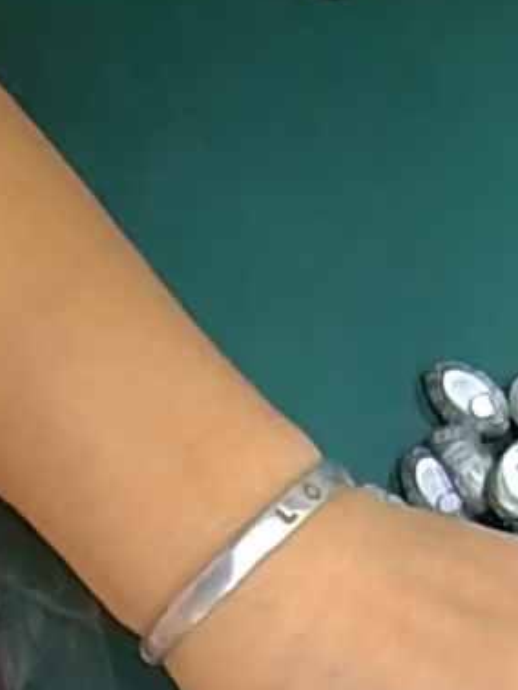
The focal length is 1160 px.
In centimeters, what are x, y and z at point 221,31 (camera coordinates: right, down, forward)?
(-1.1, -10.1, 38.7)

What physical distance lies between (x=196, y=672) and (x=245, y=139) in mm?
207

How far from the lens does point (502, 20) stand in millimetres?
373

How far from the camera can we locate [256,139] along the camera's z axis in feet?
1.26

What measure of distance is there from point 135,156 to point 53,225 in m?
0.14

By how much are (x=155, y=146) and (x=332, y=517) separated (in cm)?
19.6

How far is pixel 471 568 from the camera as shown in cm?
23.0

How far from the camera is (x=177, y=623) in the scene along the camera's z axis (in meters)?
0.22

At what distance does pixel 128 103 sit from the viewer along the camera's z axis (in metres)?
0.40

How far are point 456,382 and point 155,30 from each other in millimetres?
162

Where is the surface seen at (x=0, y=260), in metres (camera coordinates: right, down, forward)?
(-0.053, -0.017, 0.248)

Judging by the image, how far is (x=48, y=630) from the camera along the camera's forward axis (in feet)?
1.00

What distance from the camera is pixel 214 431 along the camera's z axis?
234 millimetres

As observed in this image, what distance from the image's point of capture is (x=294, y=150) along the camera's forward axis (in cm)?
37.8

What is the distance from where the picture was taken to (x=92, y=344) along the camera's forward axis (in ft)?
0.79

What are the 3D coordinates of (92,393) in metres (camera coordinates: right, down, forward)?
(-0.032, 0.010, 0.232)

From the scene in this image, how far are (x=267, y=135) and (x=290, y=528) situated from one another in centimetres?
18.9
